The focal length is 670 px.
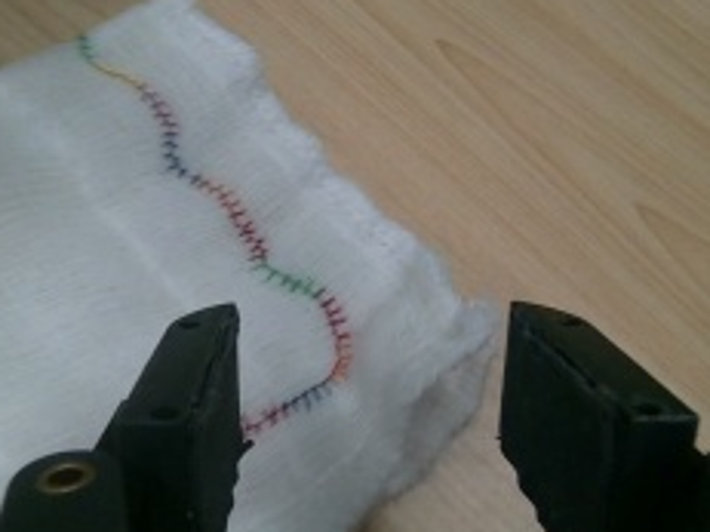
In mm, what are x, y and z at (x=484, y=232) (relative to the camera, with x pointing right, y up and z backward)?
(33, 9, -177)

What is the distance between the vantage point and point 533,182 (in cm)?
18.8

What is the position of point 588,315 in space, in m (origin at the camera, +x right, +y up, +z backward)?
(0.058, -0.013, -0.170)

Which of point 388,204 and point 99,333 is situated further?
point 388,204

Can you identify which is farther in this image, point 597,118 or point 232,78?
point 597,118

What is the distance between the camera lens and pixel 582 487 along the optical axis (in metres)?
0.074

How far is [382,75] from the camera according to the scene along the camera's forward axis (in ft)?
0.651

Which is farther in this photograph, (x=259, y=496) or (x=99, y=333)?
(x=99, y=333)

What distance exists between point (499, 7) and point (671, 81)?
0.058 m

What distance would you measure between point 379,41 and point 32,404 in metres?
0.142

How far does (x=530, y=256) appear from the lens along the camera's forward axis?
6.93 inches

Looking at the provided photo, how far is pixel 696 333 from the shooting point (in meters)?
0.173

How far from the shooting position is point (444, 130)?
0.192 m

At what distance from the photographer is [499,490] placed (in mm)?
145

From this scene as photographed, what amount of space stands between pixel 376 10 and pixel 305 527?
0.163 m

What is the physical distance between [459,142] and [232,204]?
78 millimetres

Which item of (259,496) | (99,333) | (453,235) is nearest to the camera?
(259,496)

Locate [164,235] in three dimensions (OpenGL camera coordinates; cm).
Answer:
(-3.9, 0.6, -13.4)

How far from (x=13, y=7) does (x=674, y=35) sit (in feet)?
0.671

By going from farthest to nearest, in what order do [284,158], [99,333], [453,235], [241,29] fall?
1. [241,29]
2. [453,235]
3. [284,158]
4. [99,333]

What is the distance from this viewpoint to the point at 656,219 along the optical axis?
189 mm

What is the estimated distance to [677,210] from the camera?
19.2 cm

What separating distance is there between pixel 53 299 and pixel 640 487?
11.3 cm
